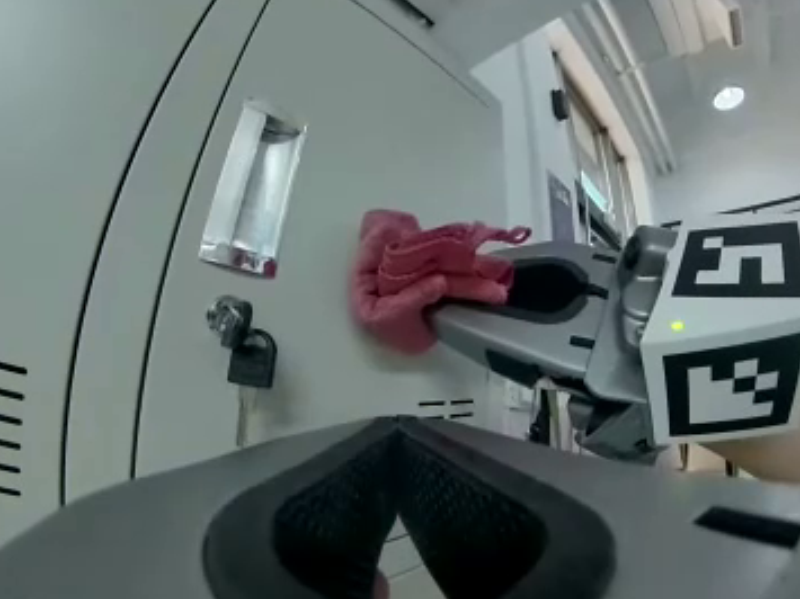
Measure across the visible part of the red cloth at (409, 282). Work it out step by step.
True span ≈ 8.9 cm
Edges: (352, 275), (506, 295)
Apparent span = √((506 − 352)² + (295 − 275)²) = 155 px
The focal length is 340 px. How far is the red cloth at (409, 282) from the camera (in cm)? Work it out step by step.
Distance = focal length × true span ÷ apparent span = 340 × 8.9 ÷ 155 = 19.5 cm
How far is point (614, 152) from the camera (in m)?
4.02
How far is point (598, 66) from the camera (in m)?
2.99
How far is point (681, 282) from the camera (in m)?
0.11
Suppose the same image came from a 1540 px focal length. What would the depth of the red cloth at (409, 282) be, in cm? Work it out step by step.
Distance = focal length × true span ÷ apparent span = 1540 × 8.9 ÷ 155 = 88.4 cm
